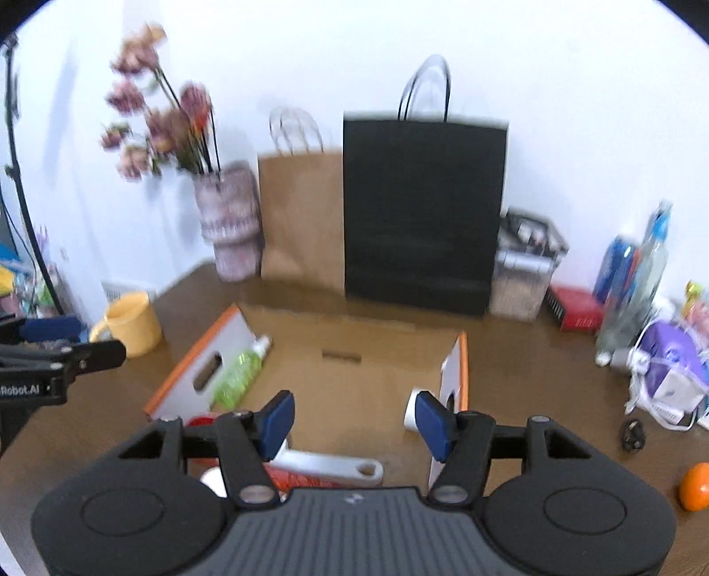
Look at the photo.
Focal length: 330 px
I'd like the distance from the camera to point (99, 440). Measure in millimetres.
340
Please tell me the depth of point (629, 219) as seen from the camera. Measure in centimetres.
43.7
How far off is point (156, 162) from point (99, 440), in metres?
0.526
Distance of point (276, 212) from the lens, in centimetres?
62.7
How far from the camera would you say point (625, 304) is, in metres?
0.444
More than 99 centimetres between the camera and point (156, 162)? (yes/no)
No.
